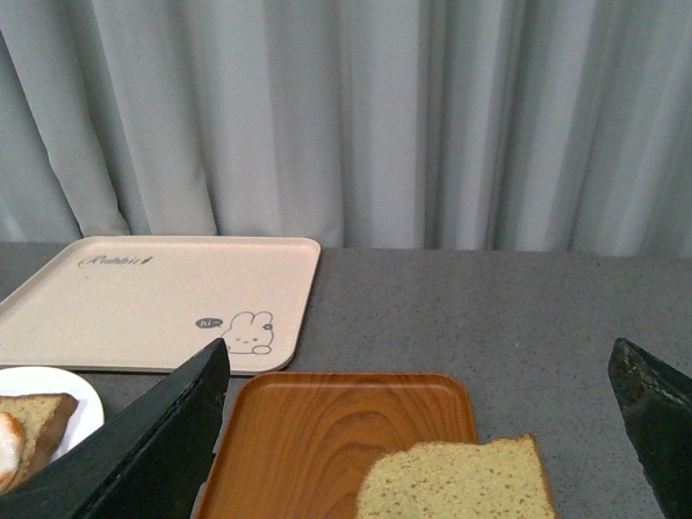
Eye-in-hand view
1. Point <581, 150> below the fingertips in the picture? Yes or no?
no
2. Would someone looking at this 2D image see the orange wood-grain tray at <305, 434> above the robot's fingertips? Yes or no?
no
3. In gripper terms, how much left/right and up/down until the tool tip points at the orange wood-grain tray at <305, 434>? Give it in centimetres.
left: 6.7; down: 27.7
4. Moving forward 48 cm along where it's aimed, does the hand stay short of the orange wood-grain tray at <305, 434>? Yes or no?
no
